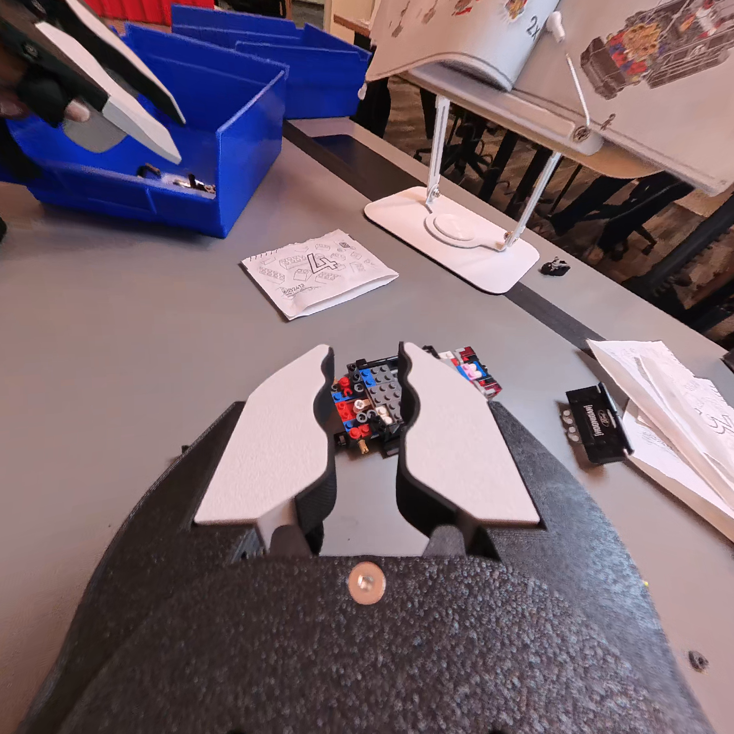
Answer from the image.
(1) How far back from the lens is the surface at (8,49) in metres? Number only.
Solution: 0.19
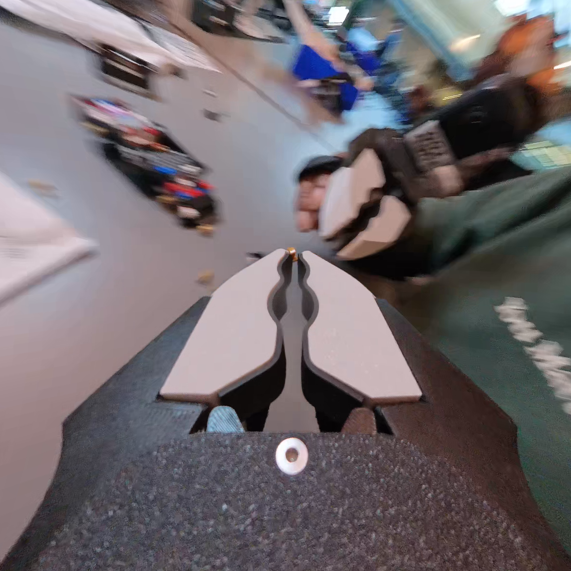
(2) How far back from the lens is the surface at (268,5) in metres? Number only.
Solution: 3.43
